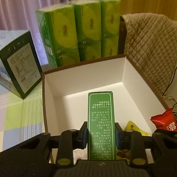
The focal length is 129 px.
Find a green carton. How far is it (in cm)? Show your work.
Location: (101, 121)
Endpoints: (87, 126), (114, 125)
Span in the image = √((114 - 87)² + (126 - 125)²) = 27 px
Real span ≈ 2.8 cm
Depth = focal length · real span / span in the image = 129 · 2.8 / 27 = 13.4 cm
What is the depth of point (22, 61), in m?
0.334
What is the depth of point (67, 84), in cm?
36.9
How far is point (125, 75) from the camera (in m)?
0.410
